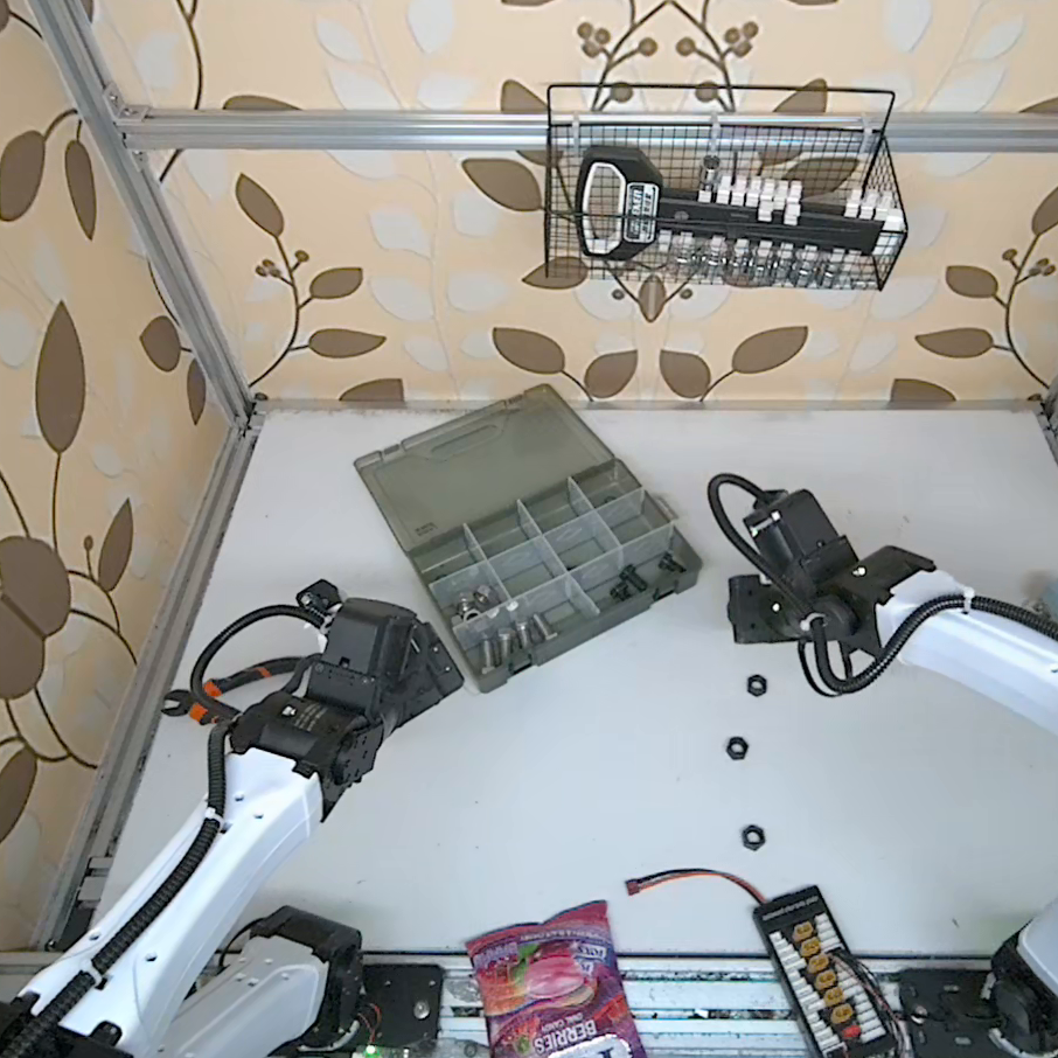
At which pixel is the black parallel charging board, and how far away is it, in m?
(811, 961), 0.765 m
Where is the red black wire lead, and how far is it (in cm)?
(633, 885), 82.2 cm
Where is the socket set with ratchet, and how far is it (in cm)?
(724, 225), 85.2 cm
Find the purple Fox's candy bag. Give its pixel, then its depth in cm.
(569, 1037), 71.8 cm
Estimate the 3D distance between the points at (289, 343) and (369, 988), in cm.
80.6
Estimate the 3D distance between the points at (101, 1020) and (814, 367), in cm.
105.8
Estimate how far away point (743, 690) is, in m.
0.955
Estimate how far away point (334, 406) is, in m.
1.243
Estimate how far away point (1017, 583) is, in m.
1.034
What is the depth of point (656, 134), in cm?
92.1
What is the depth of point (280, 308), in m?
1.138
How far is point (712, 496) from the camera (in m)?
0.740
